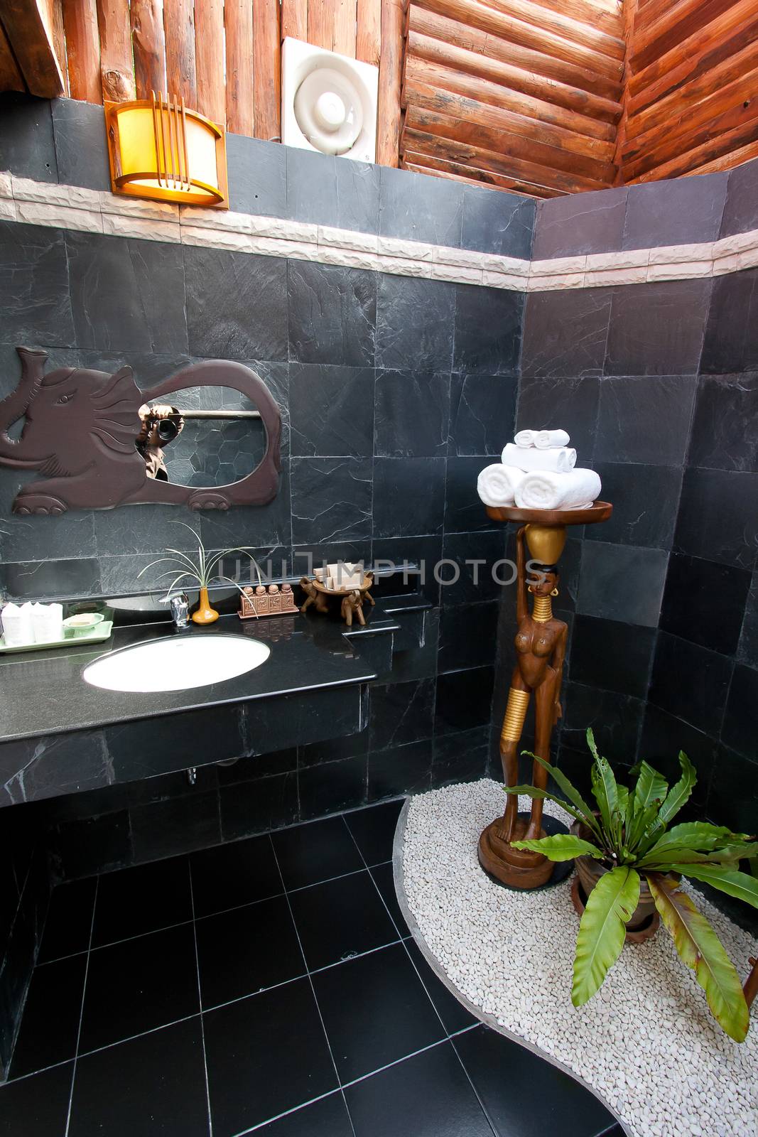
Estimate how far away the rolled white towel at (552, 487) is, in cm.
179.0
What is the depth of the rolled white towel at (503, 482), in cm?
188.4
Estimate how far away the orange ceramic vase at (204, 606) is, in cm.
202.7
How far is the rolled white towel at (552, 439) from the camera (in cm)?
182.3
